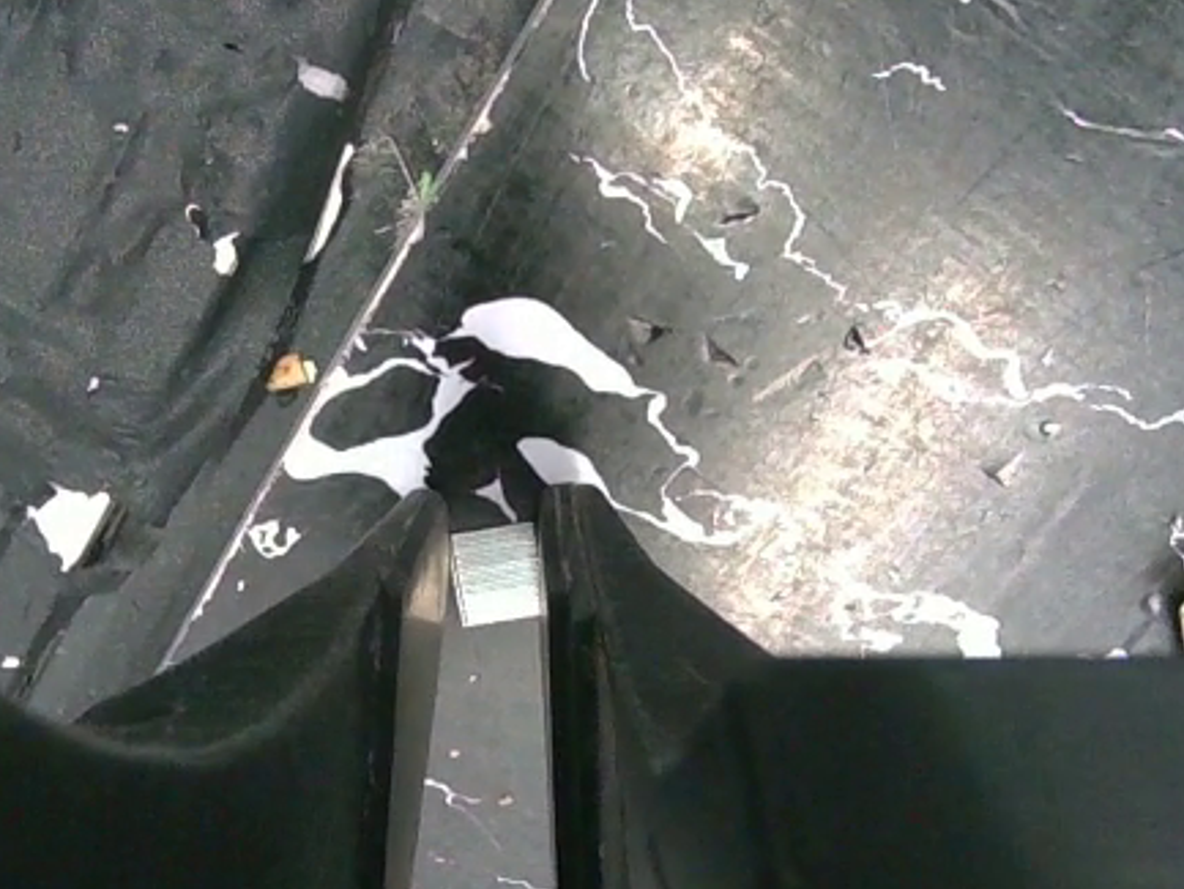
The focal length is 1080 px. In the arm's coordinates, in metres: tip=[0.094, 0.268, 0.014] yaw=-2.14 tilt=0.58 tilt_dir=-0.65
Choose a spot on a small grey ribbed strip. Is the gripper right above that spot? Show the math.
Small grey ribbed strip: pixel (499, 575)
Where the gripper would land: (492, 491)
Gap right in the picture: about 0.000 m
Gap up in the picture: about -0.012 m
Picture right, in the arm's axes = (cos(yaw), sin(yaw)) = (cos(-2.14), sin(-2.14)) = (-0.539, -0.842)
Picture up, in the arm's axes = (-sin(yaw), cos(yaw)) = (0.842, -0.539)
Move = gap right * picture right + gap up * picture up = 0.000 * (-0.539, -0.842) + (-0.012) * (0.842, -0.539) = (-0.010, 0.006) m
Target = tip + move = (0.094, 0.268) + (-0.010, 0.006) = (0.084, 0.274) m
Distance to move = sqrt((-0.010)^2 + 0.006^2) = 0.012 m
Lined up (within 0.02 m)? 0.012 < 0.02, so yes
